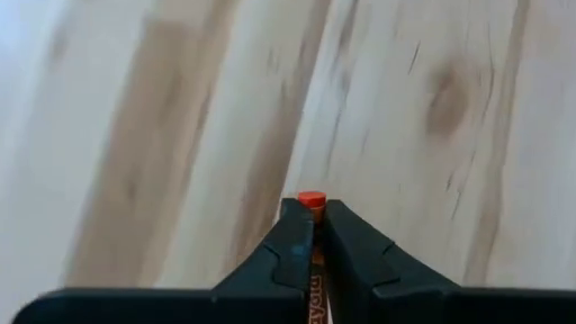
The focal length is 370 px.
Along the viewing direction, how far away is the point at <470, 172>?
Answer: About 169 millimetres.
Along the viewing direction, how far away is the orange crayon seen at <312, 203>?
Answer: About 100 millimetres.
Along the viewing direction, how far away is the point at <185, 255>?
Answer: About 167 millimetres.
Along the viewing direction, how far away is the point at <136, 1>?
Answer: About 181 millimetres.
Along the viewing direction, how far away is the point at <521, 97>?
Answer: About 173 millimetres.
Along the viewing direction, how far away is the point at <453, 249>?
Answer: About 166 millimetres.
